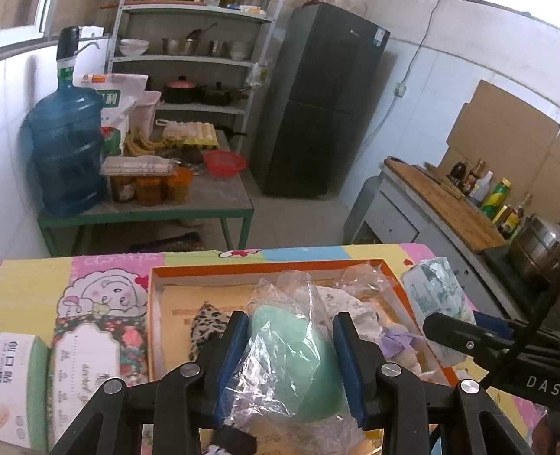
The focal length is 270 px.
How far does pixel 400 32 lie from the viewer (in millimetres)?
1500

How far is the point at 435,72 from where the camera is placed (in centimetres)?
132.1

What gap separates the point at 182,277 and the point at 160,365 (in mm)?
97

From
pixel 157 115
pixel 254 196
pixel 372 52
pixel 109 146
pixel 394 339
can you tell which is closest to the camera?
pixel 394 339

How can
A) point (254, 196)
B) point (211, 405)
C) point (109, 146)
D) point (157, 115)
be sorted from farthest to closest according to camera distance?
point (254, 196)
point (157, 115)
point (109, 146)
point (211, 405)

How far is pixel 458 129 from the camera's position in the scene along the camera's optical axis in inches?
48.57

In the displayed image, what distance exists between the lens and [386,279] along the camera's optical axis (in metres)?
0.311

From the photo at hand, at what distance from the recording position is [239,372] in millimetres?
86

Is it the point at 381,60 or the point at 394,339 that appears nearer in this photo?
the point at 394,339

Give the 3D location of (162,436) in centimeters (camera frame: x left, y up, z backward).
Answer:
(3.0, -5.0, -4.6)

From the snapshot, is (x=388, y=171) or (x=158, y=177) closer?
(x=158, y=177)

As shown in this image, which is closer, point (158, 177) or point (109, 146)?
point (158, 177)

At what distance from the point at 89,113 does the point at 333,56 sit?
1.479 m

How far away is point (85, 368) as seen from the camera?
0.130m

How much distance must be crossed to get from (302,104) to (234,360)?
5.935ft

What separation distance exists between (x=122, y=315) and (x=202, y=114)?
1.912 m

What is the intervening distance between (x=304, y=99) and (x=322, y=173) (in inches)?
26.18

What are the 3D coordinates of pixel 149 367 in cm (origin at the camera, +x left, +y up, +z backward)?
(10.3, -10.5, -16.9)

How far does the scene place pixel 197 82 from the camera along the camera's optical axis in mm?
1740

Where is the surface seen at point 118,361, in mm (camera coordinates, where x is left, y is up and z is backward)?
(116, -91, -146)

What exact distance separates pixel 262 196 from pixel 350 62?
3.919ft

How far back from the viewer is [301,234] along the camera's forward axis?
5.917 ft

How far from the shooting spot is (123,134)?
992 mm
